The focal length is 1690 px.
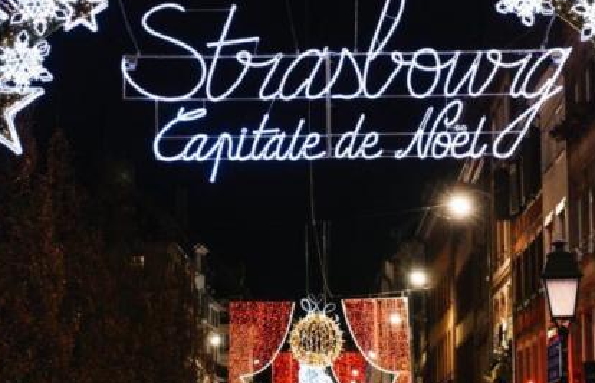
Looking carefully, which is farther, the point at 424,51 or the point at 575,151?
the point at 575,151

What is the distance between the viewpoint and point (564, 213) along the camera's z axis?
153 feet

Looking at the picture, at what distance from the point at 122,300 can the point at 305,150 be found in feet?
138

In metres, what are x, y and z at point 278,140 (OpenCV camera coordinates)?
(-0.25, -0.65, 21.46)

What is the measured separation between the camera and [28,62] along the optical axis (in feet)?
62.0

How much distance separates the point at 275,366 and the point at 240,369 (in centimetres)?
1265

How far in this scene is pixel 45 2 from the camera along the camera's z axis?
1899cm

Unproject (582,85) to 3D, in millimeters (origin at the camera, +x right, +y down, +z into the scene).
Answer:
(7304, -2704, 43035)

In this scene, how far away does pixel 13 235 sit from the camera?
45.4 m

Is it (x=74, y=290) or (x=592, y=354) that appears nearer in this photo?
(x=592, y=354)

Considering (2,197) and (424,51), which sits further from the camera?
(2,197)

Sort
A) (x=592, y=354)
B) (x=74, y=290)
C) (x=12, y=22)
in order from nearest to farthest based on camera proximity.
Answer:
(x=12, y=22) < (x=592, y=354) < (x=74, y=290)

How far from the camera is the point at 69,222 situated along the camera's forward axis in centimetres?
5118

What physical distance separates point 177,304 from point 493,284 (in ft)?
40.7

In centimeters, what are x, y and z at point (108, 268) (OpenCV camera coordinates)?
(-670, 273, 5988)

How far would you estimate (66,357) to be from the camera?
47220mm

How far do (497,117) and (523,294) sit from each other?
9.74m

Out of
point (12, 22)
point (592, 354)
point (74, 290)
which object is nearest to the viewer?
point (12, 22)

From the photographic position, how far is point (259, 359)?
183 ft

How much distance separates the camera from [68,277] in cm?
5191

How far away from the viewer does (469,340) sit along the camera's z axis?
7734 cm

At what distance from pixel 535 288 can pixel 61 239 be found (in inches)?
584

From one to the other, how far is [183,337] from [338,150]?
44871mm
